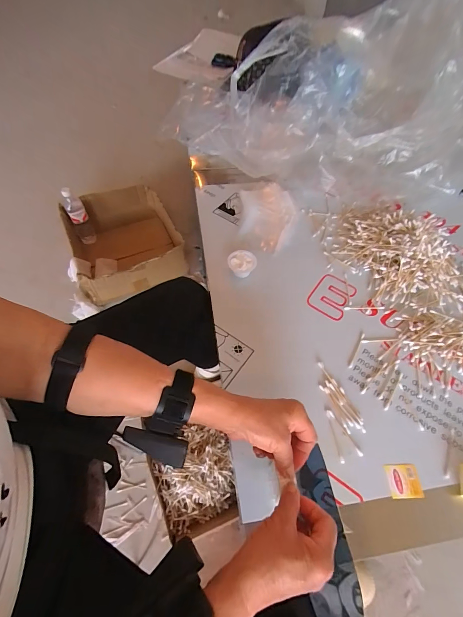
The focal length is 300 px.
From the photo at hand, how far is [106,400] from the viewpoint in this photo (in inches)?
11.98

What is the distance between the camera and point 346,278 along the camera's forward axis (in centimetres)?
58.8

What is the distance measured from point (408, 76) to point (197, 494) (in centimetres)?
112.9

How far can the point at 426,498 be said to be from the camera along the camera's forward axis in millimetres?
402

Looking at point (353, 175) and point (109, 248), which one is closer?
point (353, 175)

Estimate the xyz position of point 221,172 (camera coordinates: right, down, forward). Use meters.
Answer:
(-0.025, -0.343, 0.764)

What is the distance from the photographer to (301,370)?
1.607ft

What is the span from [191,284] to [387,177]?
53.9 cm

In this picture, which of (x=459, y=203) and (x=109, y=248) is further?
(x=109, y=248)

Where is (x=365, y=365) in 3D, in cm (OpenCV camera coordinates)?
(21.9, 9.4, 49.6)

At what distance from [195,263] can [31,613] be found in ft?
3.181

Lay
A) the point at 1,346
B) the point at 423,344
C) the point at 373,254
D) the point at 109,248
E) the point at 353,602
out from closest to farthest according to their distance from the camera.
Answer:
the point at 1,346
the point at 353,602
the point at 423,344
the point at 373,254
the point at 109,248

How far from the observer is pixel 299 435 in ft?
1.164

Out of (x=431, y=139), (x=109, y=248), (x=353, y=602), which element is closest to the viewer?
(x=353, y=602)

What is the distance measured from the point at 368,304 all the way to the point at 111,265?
36.74 inches

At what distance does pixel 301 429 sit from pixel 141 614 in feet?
0.714

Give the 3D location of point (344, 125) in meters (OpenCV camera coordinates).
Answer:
(0.271, -0.439, 0.727)

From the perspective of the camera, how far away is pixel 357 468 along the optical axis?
0.416 metres

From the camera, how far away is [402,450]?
1.417 feet

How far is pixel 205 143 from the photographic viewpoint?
0.818 m

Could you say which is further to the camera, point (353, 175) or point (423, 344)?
point (353, 175)

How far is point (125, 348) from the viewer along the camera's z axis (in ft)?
1.064

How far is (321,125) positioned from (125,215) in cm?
77.5
